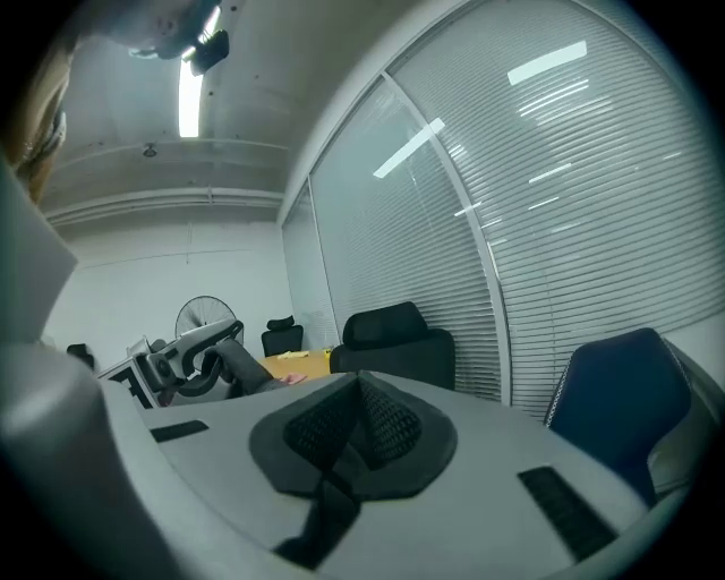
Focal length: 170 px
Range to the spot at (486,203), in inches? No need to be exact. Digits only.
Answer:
19
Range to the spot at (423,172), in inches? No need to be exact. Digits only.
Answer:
26
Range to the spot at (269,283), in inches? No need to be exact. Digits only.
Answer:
88
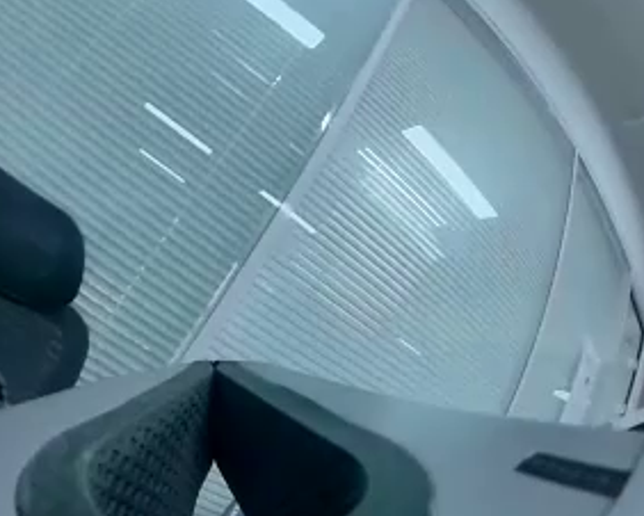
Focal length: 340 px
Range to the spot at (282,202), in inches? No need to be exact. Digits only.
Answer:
30
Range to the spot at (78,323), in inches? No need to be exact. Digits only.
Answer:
20
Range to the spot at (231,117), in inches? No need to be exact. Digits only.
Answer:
27
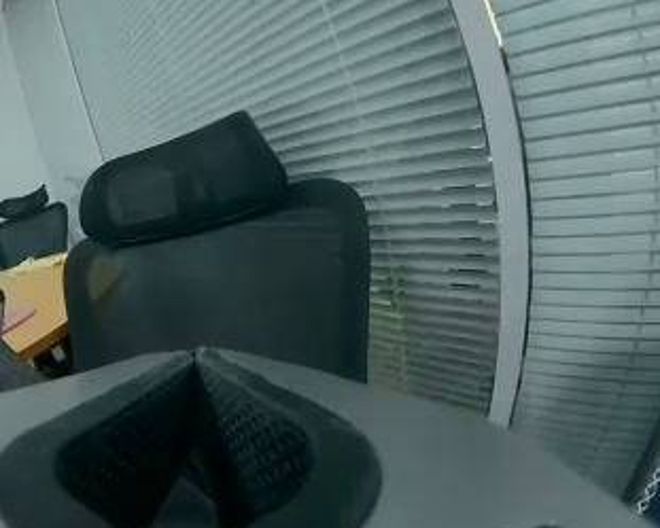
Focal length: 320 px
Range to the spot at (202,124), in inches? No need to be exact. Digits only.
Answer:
23
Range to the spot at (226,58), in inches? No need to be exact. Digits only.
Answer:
19
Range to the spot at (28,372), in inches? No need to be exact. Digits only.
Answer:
5
